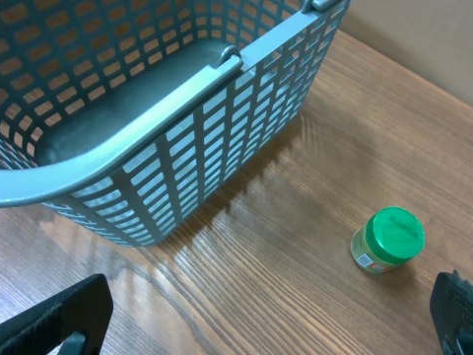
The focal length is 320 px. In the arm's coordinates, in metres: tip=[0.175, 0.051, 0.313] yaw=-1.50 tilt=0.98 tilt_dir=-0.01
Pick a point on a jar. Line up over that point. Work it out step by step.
Jar: pixel (388, 241)
Going straight down, the gripper lands at: (235, 341)
Offset right in the image ≈ 0.170 m
Offset up in the image ≈ 0.104 m
Image right, in the arm's axes = (cos(yaw), sin(yaw)) = (cos(-1.50), sin(-1.50)) = (0.071, -0.997)
Image up, in the arm's axes = (-sin(yaw), cos(yaw)) = (0.997, 0.071)
Move = offset right × image right + offset up × image up = 0.170 × (0.071, -0.997) + 0.104 × (0.997, 0.071) = (0.116, -0.162) m
New position = tip + move = (0.175, 0.051) + (0.116, -0.162) = (0.291, -0.111) m
Length of the move = √(0.116² + (-0.162)²) = 0.199 m
Already lined up (within 0.02 m)? 0.199 ≥ 0.02, so no
